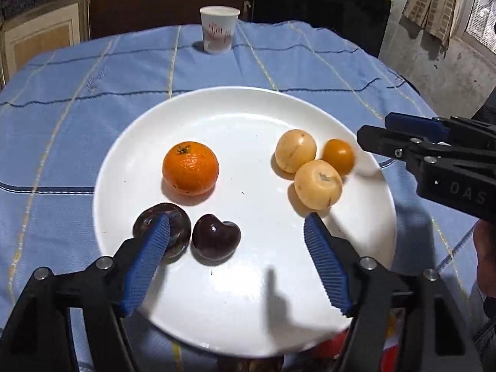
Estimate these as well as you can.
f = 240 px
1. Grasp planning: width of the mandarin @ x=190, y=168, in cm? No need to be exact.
5 centimeters
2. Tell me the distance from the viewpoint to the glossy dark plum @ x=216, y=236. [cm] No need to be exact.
15 centimeters
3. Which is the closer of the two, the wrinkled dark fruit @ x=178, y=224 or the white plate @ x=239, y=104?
the wrinkled dark fruit
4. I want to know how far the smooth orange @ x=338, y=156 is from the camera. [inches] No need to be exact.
8 inches
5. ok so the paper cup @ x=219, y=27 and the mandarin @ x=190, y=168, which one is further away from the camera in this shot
the paper cup
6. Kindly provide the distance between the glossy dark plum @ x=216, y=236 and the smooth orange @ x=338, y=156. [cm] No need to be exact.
13 centimeters
